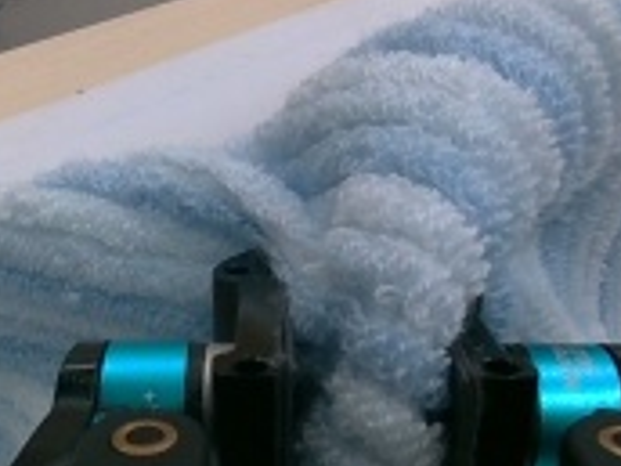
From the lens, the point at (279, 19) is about 0.429 meters away.
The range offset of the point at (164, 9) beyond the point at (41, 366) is 0.316 meters.
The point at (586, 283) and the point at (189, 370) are 0.095 meters apart.
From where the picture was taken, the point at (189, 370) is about 0.082 meters away.
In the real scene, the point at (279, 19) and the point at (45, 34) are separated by 1.300 meters, point to point.
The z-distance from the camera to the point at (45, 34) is 1.582 meters.
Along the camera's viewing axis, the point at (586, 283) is 0.151 meters out.
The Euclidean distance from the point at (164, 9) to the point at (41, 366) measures 0.352 meters.
